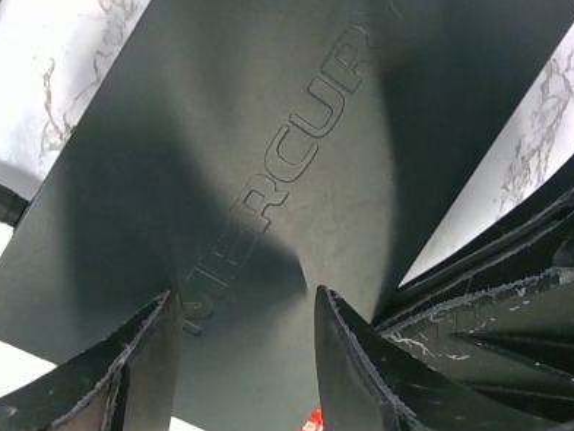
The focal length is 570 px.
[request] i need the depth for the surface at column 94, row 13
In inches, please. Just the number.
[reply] 6.0
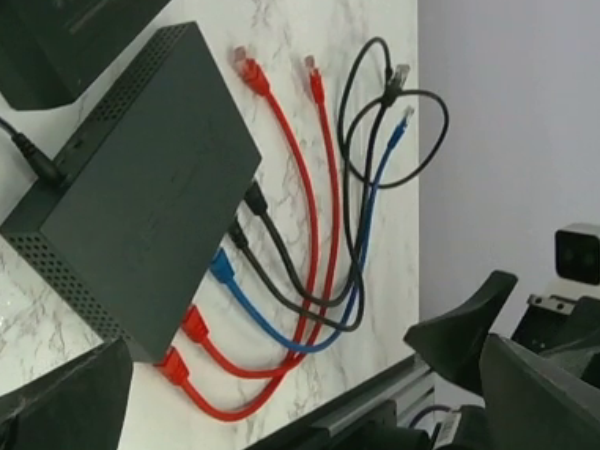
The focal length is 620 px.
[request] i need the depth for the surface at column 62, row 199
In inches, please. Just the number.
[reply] 10.0
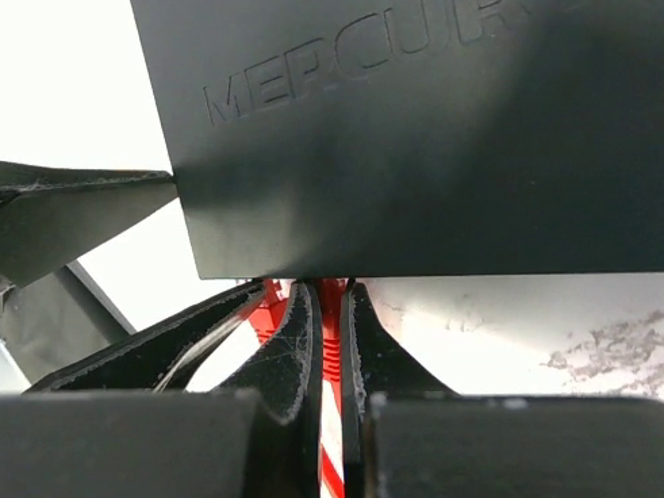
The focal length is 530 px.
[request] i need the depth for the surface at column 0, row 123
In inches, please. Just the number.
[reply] 12.1
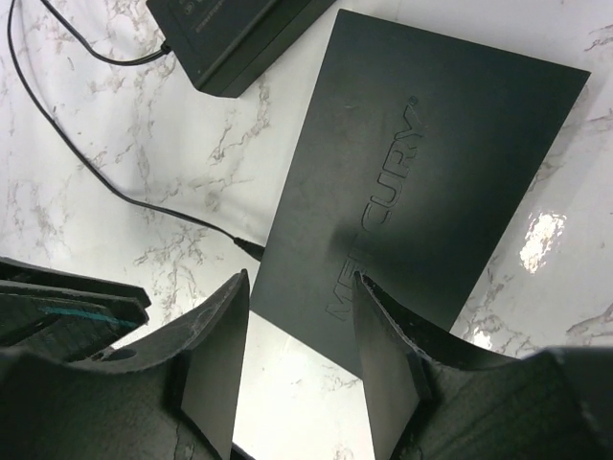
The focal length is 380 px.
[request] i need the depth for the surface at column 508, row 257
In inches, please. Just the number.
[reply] 6.7
